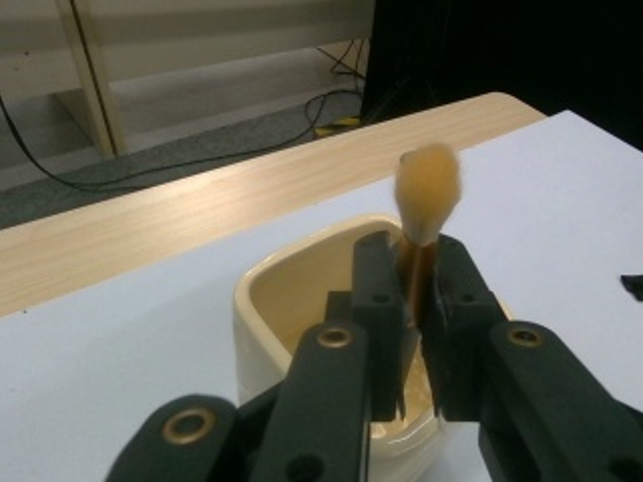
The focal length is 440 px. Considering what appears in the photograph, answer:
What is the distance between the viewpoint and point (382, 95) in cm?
143.1

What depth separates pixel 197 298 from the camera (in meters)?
0.281

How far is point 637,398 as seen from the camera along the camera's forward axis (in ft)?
0.835

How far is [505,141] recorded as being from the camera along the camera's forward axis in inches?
18.21

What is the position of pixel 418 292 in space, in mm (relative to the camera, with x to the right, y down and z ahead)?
(20, 11, 88)

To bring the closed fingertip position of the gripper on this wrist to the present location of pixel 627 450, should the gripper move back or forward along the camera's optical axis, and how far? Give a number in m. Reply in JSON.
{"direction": "back", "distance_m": 0.067}

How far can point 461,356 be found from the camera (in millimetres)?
75

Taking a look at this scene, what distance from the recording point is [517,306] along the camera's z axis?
0.300 meters

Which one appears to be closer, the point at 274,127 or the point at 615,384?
the point at 615,384

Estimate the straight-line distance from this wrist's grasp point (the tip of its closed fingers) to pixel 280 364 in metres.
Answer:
0.049

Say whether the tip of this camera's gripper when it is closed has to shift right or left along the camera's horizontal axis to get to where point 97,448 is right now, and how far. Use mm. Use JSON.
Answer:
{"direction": "left", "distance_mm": 126}

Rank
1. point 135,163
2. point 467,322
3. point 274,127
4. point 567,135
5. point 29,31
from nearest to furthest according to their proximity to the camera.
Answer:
point 467,322, point 567,135, point 29,31, point 135,163, point 274,127

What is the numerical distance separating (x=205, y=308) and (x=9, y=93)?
46.38 inches

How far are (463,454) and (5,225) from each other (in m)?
1.346

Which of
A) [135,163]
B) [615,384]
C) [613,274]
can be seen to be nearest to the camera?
[615,384]

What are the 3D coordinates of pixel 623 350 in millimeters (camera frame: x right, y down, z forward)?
(208, 76, 279)

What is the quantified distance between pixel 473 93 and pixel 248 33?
0.747 metres

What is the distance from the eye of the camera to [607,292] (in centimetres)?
31.7

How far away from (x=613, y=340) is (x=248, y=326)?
0.272 m

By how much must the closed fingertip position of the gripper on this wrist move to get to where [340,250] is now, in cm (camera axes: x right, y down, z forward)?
(-1.2, -0.4, 7.4)

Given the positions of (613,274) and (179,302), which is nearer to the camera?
(179,302)

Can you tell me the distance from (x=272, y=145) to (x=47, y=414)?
1.454 metres

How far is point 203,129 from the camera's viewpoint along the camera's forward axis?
64.39 inches

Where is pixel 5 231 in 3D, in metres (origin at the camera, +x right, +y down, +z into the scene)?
(-0.225, -0.006, 0.333)

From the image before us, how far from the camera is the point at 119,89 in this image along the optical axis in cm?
150.6

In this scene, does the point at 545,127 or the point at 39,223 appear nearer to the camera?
the point at 39,223

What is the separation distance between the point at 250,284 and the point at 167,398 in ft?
0.389
